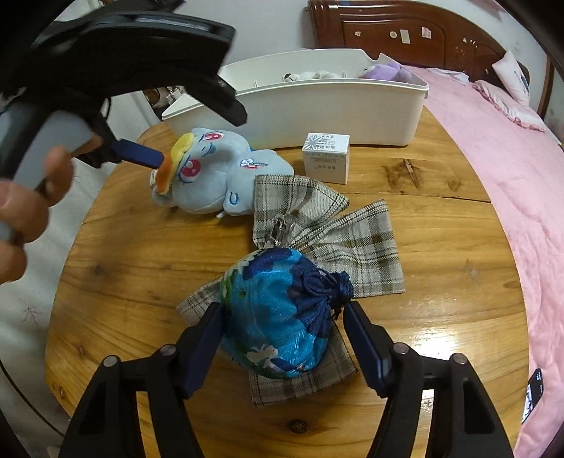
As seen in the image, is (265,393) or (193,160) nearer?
(265,393)

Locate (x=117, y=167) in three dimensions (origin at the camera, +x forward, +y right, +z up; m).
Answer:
(0.362, -0.384, 0.187)

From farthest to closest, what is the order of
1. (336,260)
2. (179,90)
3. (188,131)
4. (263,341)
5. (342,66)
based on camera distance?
(179,90) → (342,66) → (188,131) → (336,260) → (263,341)

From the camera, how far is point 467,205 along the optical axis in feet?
0.530

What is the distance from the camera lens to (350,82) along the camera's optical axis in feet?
0.499

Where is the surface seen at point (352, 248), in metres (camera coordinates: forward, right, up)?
(0.154, 0.049, 0.001)

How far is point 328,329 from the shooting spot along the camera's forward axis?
0.382 feet

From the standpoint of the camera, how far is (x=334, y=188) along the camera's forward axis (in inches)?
7.84

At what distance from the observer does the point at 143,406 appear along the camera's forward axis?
12.3 cm

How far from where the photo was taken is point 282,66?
307 mm

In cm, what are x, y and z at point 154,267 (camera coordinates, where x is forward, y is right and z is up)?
(19.3, -13.4, -1.9)

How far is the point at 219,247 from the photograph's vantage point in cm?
18.9

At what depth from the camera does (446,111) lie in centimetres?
42.1

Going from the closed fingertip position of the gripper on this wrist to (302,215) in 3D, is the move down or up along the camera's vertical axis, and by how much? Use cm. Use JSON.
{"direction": "up", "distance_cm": 5.8}

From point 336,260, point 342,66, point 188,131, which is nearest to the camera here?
point 336,260

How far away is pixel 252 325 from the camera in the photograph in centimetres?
10.0

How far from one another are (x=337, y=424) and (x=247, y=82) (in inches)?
20.46

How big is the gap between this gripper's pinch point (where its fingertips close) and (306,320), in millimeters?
27

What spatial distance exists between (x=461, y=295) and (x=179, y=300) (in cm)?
23.5

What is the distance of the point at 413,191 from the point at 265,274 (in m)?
0.169

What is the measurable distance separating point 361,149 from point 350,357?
0.705 feet

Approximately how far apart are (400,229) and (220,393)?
0.192 meters

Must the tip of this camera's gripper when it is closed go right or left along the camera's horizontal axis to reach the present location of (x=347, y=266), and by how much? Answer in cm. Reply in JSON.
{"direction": "right", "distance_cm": 4.2}

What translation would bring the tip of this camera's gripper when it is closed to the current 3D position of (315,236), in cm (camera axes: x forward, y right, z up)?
(1.6, 1.9, 4.5)

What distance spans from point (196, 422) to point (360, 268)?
17.3 centimetres

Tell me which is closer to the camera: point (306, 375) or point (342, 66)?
point (306, 375)

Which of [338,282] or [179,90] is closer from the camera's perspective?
[338,282]
